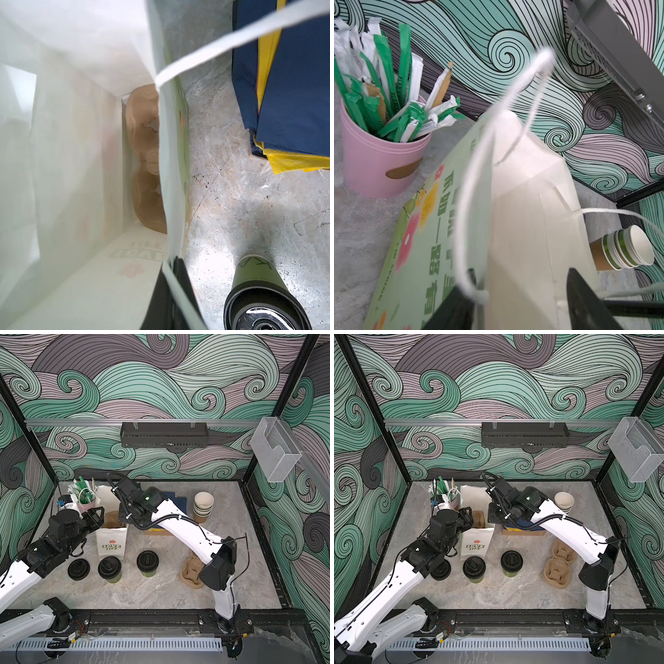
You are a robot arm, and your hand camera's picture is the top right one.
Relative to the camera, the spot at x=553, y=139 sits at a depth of 0.646m.
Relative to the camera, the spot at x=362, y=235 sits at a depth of 0.314m.
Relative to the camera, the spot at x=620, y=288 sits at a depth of 0.537m.
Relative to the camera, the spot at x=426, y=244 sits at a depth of 0.164m.
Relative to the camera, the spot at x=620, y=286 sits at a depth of 0.542m.
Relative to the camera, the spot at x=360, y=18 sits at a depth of 0.475m.
